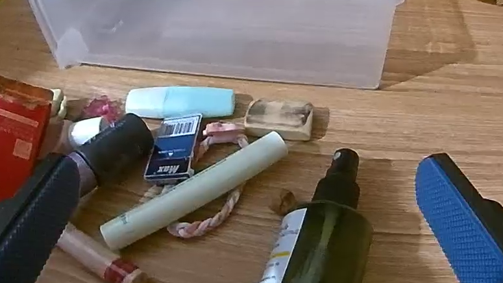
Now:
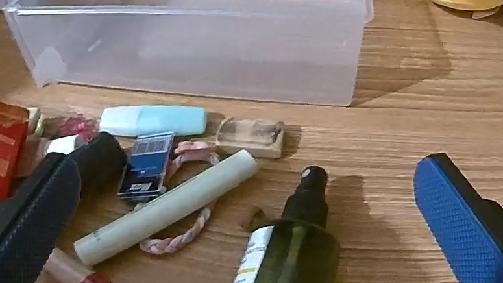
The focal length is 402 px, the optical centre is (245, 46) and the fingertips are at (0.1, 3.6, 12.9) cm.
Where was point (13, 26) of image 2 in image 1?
[35, 8]
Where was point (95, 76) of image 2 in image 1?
[119, 58]
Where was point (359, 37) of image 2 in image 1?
[389, 20]
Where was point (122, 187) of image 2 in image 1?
[149, 169]
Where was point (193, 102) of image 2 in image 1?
[220, 83]
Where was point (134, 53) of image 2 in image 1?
[158, 34]
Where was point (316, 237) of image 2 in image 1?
[348, 220]
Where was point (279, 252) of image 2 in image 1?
[311, 236]
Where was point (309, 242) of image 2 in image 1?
[341, 225]
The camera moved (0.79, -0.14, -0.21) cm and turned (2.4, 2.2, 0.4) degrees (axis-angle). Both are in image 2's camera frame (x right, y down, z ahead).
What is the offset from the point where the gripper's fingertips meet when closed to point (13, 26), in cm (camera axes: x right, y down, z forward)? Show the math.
Same point in image 1: (35, 8)
Lens distortion: too large to triangulate
Depth by eye ≈ 27.2 cm
Right of the camera ≈ -17.8 cm
Down from the camera ≈ -1.5 cm
From the fingertips = (right, down, depth) − fingertips = (-17.8, -1.5, 27.2) − (0.1, 3.6, 12.9) = (-17.9, -5.1, 14.3) cm
Between the fingers? no
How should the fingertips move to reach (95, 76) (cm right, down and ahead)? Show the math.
Same point in image 1: (119, 58)
Lens distortion: small
With the camera's turn undone = (119, 58) rotated by (-2.4, -2.2, -0.4) degrees = (102, 76)
Disparity in x = 102 − 95 = 7 px, too small to triangulate
Depth by eye ≈ 29.6 cm
Right of the camera ≈ -11.6 cm
Down from the camera ≈ 2.4 cm
From the fingertips = (right, down, depth) − fingertips = (-11.6, 2.4, 29.6) − (0.1, 3.6, 12.9) = (-11.7, -1.2, 16.7) cm
Between the fingers? no
